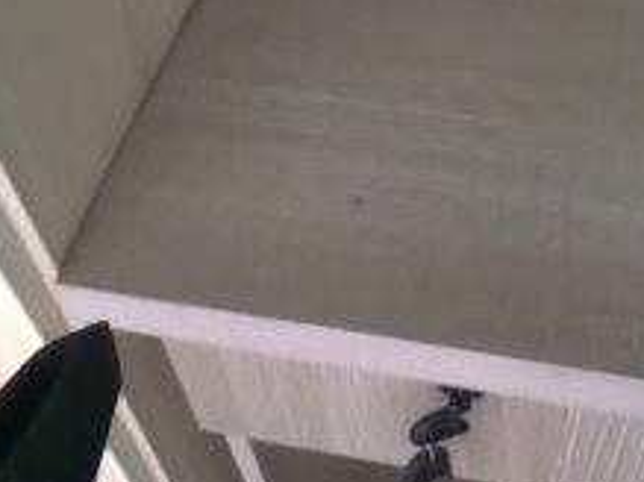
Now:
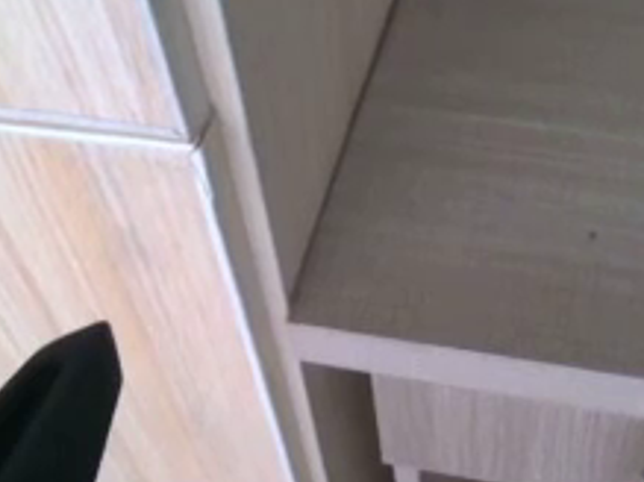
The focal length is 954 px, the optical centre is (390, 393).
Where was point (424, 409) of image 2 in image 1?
[220, 373]
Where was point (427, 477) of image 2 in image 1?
[259, 446]
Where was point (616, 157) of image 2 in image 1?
[394, 127]
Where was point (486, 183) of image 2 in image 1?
[265, 152]
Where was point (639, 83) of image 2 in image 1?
[428, 58]
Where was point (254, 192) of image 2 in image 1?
out of view
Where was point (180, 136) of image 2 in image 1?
out of view
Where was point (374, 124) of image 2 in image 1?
[168, 97]
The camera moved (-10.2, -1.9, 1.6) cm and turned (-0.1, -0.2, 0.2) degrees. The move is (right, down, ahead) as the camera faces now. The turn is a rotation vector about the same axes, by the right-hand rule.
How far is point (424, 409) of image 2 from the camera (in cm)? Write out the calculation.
Match in image 1: (220, 373)
Lens distortion: small
Corrected for the turn = (220, 373) rotated by (0.1, 0.2, -0.2) degrees = (223, 372)
Parallax in x = 223 − 424 = -201 px
Pixels from centre = 223 − 390 = -167 px
Depth = (focal length × move right − pixels from centre × move ahead) / parallax = (954 × (-10.2) − (-167) × 1.6) / (-201) = (-9730.8 − (-267.2)) / (-201) = -9463.6 / (-201) = 47.1 cm
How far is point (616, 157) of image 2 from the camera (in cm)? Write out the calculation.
Match in image 1: (394, 127)
Lens distortion: small
Corrected for the turn = (394, 127) rotated by (0.1, 0.2, -0.2) degrees = (396, 125)
Parallax in x = 396 − 616 = -220 px
Pixels from centre = 396 − 390 = 6 px
Depth = (focal length × move right − pixels from centre × move ahead) / parallax = (954 × (-10.2) − 6 × 1.6) / (-220) = (-9730.8 − 9.6) / (-220) = -9740.4 / (-220) = 44.3 cm
